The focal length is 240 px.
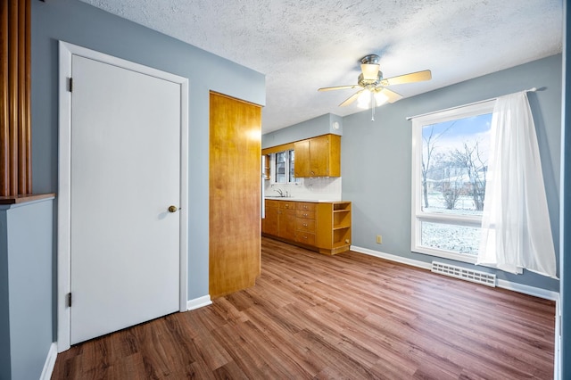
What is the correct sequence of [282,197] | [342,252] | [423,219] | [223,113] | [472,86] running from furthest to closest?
[282,197], [342,252], [423,219], [472,86], [223,113]

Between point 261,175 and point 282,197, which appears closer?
point 261,175

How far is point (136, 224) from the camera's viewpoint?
1.89 metres

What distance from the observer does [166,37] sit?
6.73 feet

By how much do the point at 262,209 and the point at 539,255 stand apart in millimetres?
2883

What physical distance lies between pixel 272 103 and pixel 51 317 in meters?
3.40

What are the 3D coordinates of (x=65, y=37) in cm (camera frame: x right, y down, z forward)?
(-151, -104, 162)

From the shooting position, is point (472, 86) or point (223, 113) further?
point (472, 86)

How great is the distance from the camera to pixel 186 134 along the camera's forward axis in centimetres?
212

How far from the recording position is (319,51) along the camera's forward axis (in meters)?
2.29

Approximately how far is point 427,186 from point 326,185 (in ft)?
6.28

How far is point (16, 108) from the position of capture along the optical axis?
1244mm

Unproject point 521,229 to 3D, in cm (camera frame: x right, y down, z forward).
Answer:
(248, 42, 248)

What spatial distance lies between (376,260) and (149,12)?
398 cm

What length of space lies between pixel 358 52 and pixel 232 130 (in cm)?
147

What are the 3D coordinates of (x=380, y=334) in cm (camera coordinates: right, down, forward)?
(74, 112, 183)

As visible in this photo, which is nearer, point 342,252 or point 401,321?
point 401,321

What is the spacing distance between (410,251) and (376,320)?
6.04ft

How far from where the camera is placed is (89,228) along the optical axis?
1705mm

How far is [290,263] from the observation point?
3549mm

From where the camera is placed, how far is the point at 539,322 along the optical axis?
198 cm

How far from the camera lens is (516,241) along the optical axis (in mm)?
2492

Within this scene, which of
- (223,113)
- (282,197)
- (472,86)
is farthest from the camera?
(282,197)
